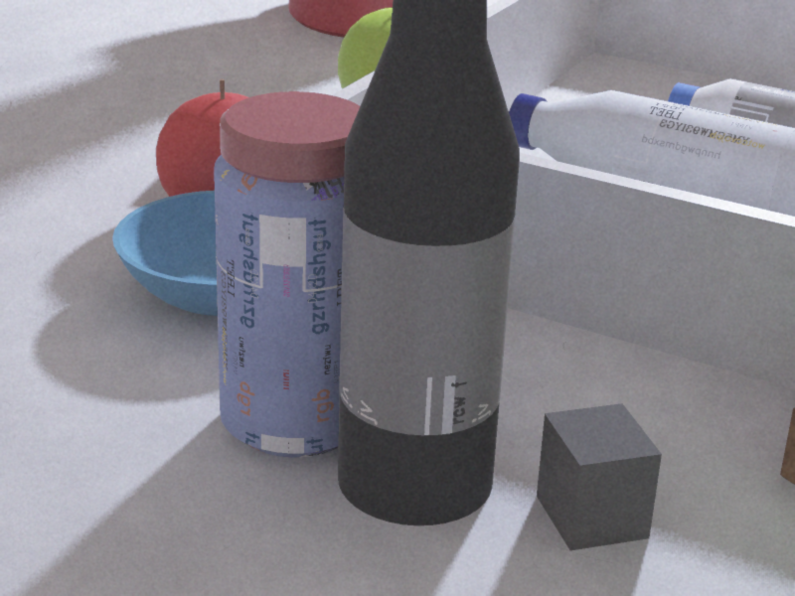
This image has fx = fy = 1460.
distance from camera to the block at [597, 476] = 515 millimetres
the point at [363, 57] depth beyond the point at [91, 404] = 254 millimetres
3D dist the bottle at [665, 145] to the point at [91, 404] = 335 millimetres
the jar at [281, 269] depth value = 528 millimetres
the bottle at [665, 145] range from camera = 763 millimetres
the point at [746, 39]/the point at [382, 376] closer to camera = The point at [382, 376]
